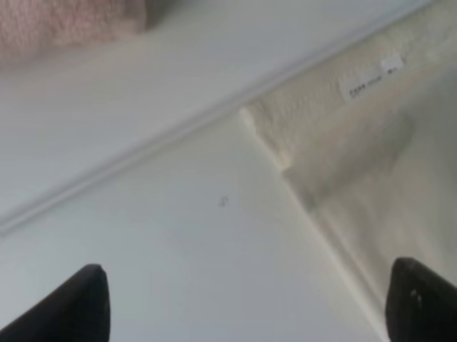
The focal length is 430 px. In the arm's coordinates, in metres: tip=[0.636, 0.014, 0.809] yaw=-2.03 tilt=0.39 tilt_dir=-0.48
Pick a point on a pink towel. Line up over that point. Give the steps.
Pink towel: pixel (57, 25)
Spot straight below the gripper: (238, 239)
Gap right in the picture: about -0.062 m
Gap up in the picture: about 0.081 m
Picture right, in the arm's axes = (cos(yaw), sin(yaw)) = (cos(-2.03), sin(-2.03)) = (-0.443, -0.896)
Picture up, in the arm's axes = (-sin(yaw), cos(yaw)) = (0.896, -0.443)
Move = gap right * picture right + gap up * picture up = -0.062 * (-0.443, -0.896) + 0.081 * (0.896, -0.443) = (0.100, 0.020) m
New position = tip + move = (0.636, 0.014) + (0.100, 0.020) = (0.736, 0.034) m
Length of the move = sqrt(0.100^2 + 0.020^2) = 0.102 m
Already lined up (within 0.02 m)? 0.102 >= 0.02, so no
